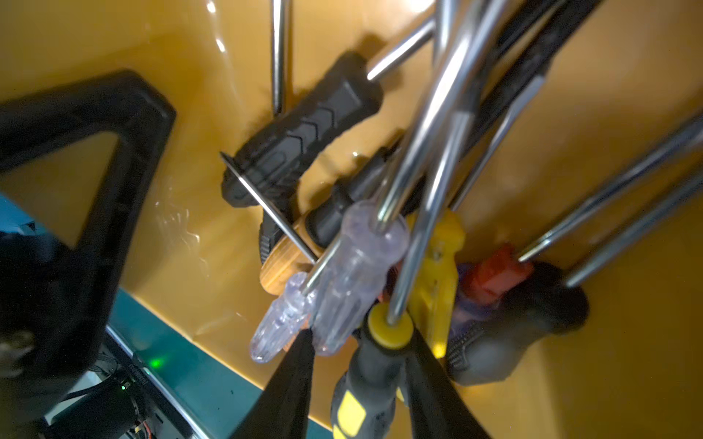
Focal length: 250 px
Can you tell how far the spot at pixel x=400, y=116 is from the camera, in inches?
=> 3 inches.
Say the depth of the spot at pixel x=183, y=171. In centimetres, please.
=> 10 centimetres.
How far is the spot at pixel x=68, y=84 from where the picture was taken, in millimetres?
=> 61 millimetres.
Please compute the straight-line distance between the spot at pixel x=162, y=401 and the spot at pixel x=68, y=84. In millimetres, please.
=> 383 millimetres.
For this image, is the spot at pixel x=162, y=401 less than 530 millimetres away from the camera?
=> Yes.
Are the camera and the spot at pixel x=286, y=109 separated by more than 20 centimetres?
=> No.
